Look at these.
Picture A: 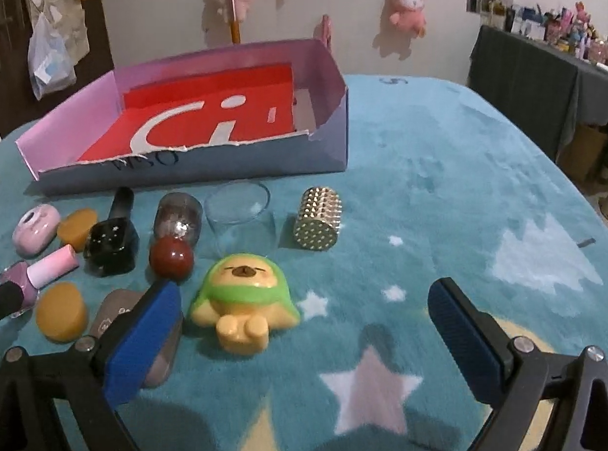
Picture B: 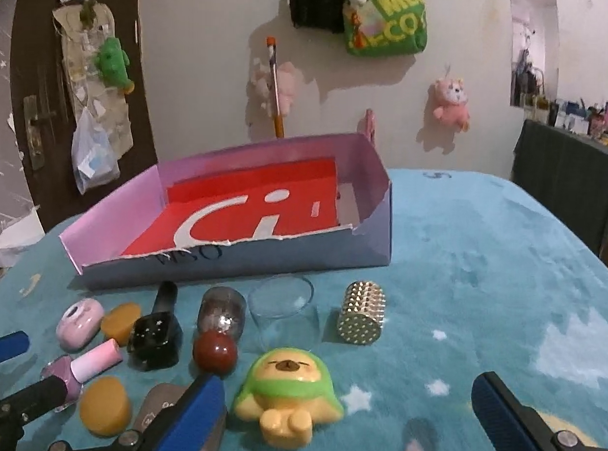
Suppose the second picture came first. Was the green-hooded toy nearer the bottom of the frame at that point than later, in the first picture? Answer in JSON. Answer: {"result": "yes"}
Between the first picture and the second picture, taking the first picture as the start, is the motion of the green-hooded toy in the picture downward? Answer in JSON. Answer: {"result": "yes"}
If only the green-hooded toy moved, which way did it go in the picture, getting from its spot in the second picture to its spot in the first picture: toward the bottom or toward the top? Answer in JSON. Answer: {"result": "toward the top"}
